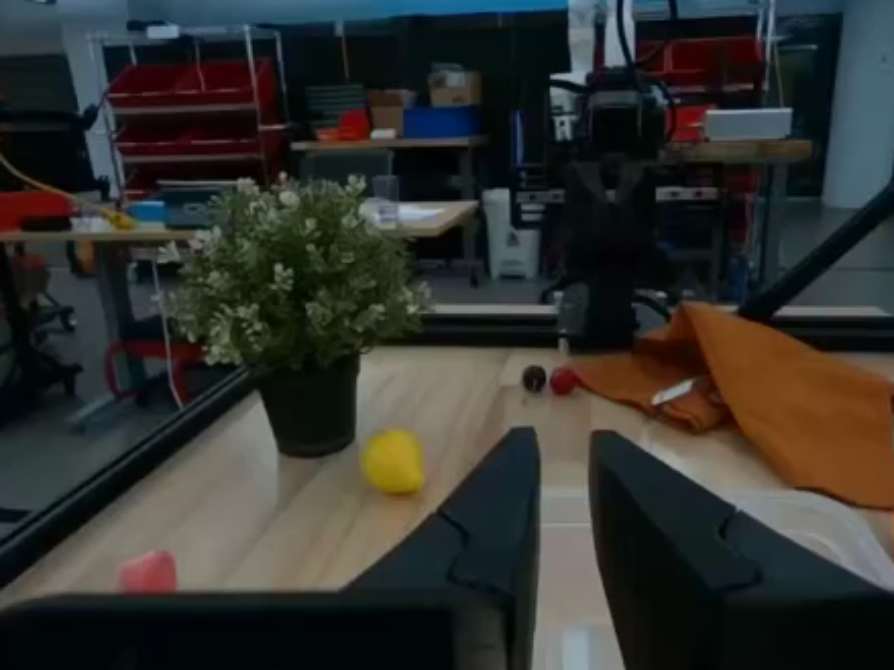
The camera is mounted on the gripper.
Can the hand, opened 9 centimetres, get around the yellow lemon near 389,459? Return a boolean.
True
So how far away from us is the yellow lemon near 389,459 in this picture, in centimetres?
46.4 centimetres
